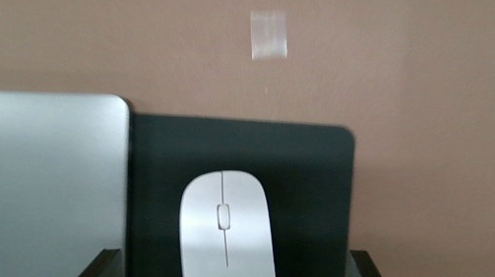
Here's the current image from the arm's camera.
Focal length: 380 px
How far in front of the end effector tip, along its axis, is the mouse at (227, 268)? 6.6 cm ahead.
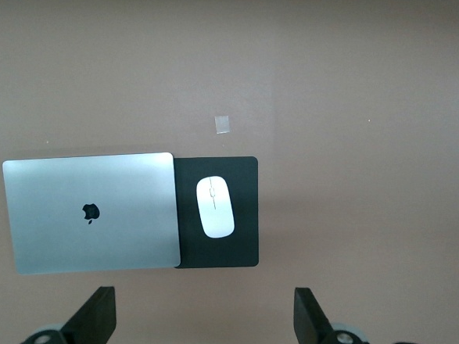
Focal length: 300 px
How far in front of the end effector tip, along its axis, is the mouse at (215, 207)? 36.9 cm ahead.
